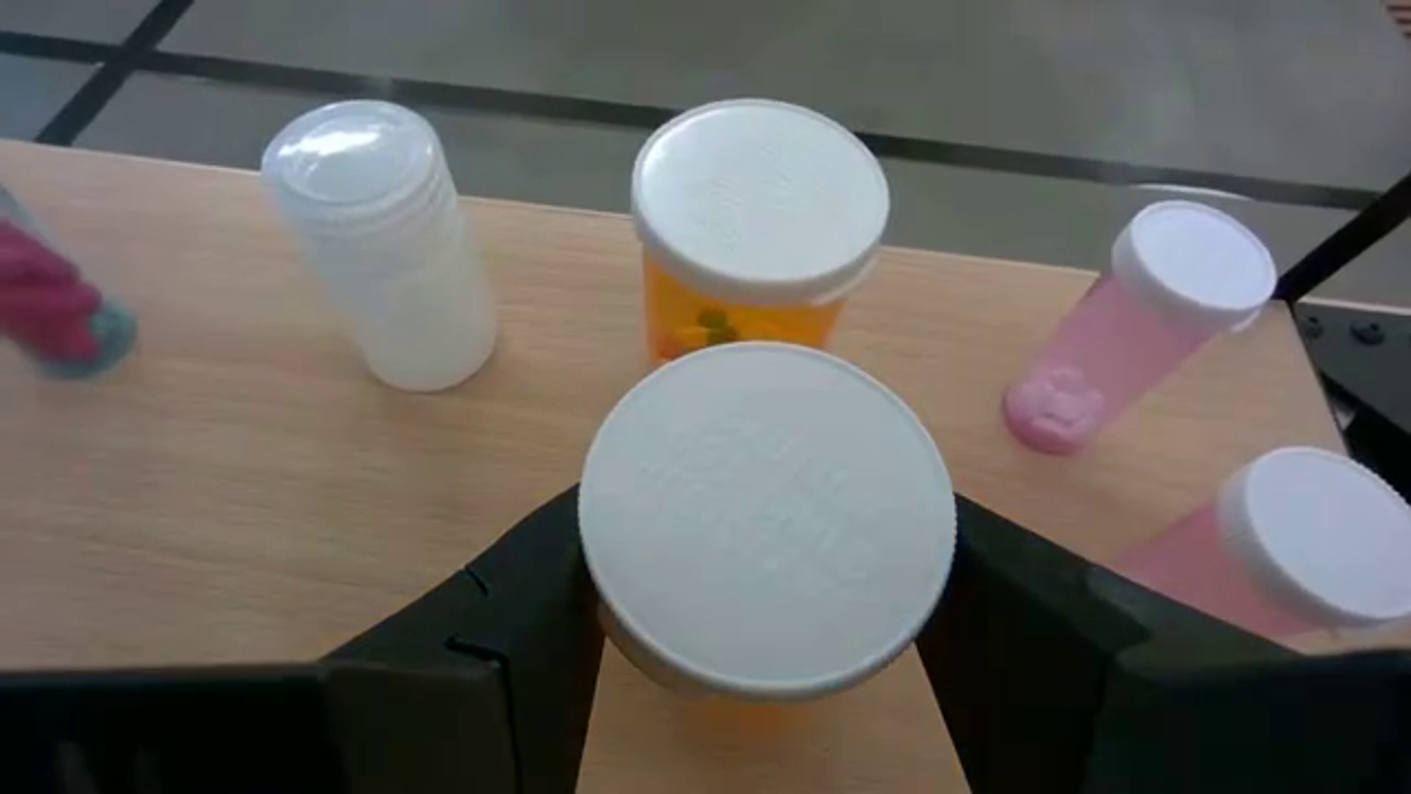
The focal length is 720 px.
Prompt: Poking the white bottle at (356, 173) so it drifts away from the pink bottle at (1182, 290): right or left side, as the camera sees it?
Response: right

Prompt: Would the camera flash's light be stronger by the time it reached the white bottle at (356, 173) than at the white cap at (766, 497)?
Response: no

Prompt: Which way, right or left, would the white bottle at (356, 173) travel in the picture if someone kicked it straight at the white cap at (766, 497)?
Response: right

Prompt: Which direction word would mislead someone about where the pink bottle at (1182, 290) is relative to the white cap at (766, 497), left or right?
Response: left

